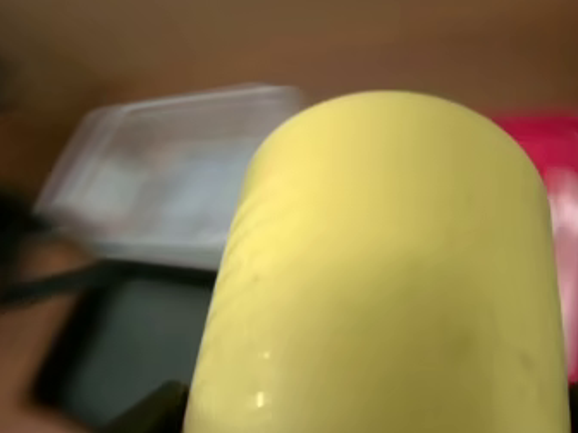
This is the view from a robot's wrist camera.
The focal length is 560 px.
Operator: Depth reading at pixel 338,18?
Robot: From the lens, pixel 338,18 is about 29.0 inches away.
Operator: What is the depth value of pixel 179,182?
Robot: Pixel 179,182 sits 30.5 inches from the camera.
Operator: how far apart pixel 394,138 and pixel 117,198
Robot: As the crow flies, pixel 394,138 to pixel 117,198 is 28.2 inches.
Operator: how far is it pixel 179,182 to pixel 250,291
Robot: Pixel 179,182 and pixel 250,291 are 27.6 inches apart.
Operator: How far does the camera sit from pixel 40,292?
Robot: Judging by eye, pixel 40,292 is 12.5 inches from the camera.
